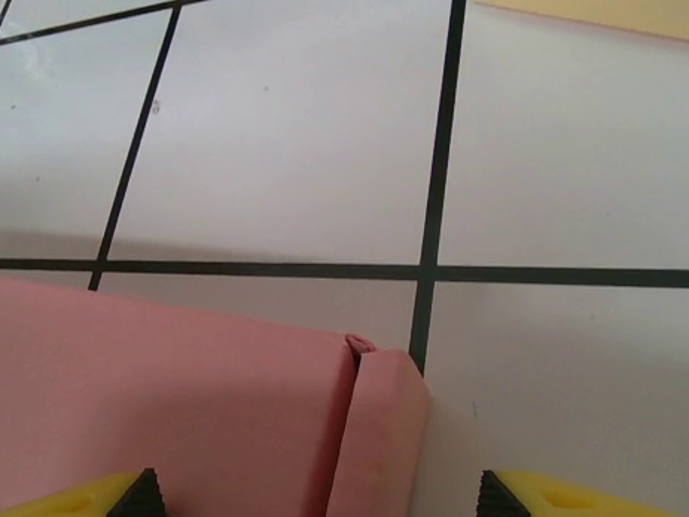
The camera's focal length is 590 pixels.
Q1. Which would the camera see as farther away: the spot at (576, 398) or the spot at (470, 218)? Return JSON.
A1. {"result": "spot at (470, 218)"}

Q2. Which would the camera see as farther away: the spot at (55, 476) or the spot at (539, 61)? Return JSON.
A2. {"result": "spot at (539, 61)"}

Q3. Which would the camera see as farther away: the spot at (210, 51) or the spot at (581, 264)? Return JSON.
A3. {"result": "spot at (210, 51)"}

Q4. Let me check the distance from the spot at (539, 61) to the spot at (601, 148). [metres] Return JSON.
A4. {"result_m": 0.029}

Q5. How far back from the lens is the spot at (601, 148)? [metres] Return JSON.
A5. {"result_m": 0.133}

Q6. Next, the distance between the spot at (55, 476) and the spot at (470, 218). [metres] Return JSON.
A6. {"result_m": 0.102}

